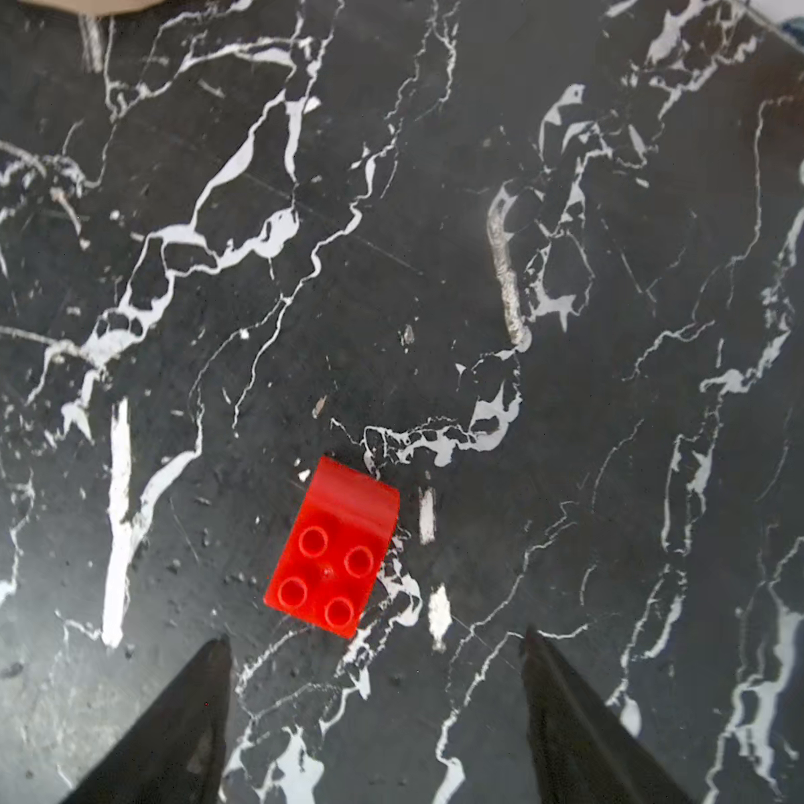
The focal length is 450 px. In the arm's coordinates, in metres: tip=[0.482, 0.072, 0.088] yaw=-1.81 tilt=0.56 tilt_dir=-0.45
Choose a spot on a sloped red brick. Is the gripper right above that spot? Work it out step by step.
Sloped red brick: pixel (332, 557)
Spot straight below the gripper: (359, 587)
Offset right in the image ≈ -0.009 m
Offset up in the image ≈ 0.009 m
Image right, in the arm's axes = (cos(yaw), sin(yaw)) = (cos(-1.81), sin(-1.81)) = (-0.237, -0.972)
Image up, in the arm's axes = (-sin(yaw), cos(yaw)) = (0.972, -0.237)
Move = offset right · image right + offset up · image up = -0.009 · (-0.237, -0.972) + 0.009 · (0.972, -0.237) = (0.011, 0.007) m
New position = tip + move = (0.482, 0.072) + (0.011, 0.007) = (0.493, 0.079) m
Distance to move = √(0.011² + 0.007²) = 0.013 m
Lined up (within 0.02 m)? 0.013 < 0.02, so yes
